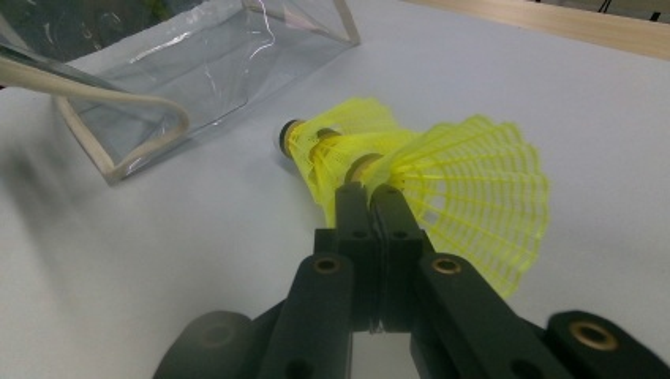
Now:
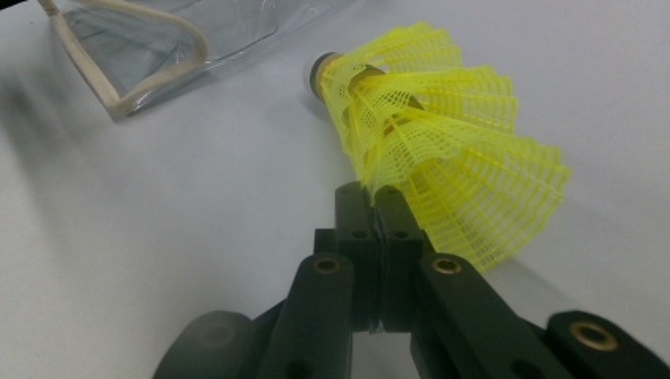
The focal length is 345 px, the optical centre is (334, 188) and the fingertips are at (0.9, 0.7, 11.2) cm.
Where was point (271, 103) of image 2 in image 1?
[245, 163]
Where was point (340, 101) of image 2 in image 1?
[307, 159]
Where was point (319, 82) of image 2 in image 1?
[288, 143]
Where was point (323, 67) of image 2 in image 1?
[290, 131]
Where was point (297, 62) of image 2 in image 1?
[267, 127]
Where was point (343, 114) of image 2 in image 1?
[311, 169]
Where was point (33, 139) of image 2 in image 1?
[37, 204]
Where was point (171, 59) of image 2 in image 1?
[159, 128]
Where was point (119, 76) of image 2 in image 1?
[113, 145]
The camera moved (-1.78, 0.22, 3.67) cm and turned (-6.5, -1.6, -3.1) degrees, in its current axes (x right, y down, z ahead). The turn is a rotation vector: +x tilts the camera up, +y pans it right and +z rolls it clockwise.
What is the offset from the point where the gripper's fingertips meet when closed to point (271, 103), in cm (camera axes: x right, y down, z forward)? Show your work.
Match in image 1: (245, 163)
Lens distortion: small
Corrected for the turn = (245, 163) rotated by (6.5, 1.6, 3.1) degrees = (256, 119)
Shift in y = 119 - 103 = 16 px
Pixels from centre = 119 - 188 = -69 px
Depth = (focal length * move down - pixels from centre * move ahead) / shift = (345 * 0.22 - (-69) * 3.67) / 16 = (75.9 - (-253.23)) / 16 = 329.13 / 16 = 20.6 cm
Right of the camera = (x - centre x) * depth / focal length = (271 - 334) * 20.6 / 345 = -3.8 cm
Down from the camera = (y - centre y) * depth / focal length = (103 - 188) * 20.6 / 345 = -5.1 cm
From the fingertips = (right, down, depth) - fingertips = (-3.8, -5.1, 20.6) - (0.9, 0.7, 11.2) = (-4.7, -5.8, 9.4) cm
Between the fingers? no
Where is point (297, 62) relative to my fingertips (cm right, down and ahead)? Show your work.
Match in image 1: (267, 127)
Lens distortion: small
Corrected for the turn = (267, 127) rotated by (6.5, 1.6, 3.1) degrees = (280, 83)
Shift in y = 83 - 62 = 21 px
Pixels from centre = 83 - 188 = -105 px
Depth = (focal length * move down - pixels from centre * move ahead) / shift = (345 * 0.22 - (-105) * 3.67) / 21 = (75.9 - (-385.35)) / 21 = 461.25 / 21 = 22.0 cm
Right of the camera = (x - centre x) * depth / focal length = (297 - 334) * 22.0 / 345 = -2.4 cm
Down from the camera = (y - centre y) * depth / focal length = (62 - 188) * 22.0 / 345 = -8.0 cm
From the fingertips = (right, down, depth) - fingertips = (-2.4, -8.0, 22.0) - (0.9, 0.7, 11.2) = (-3.3, -8.7, 10.8) cm
Between the fingers? no
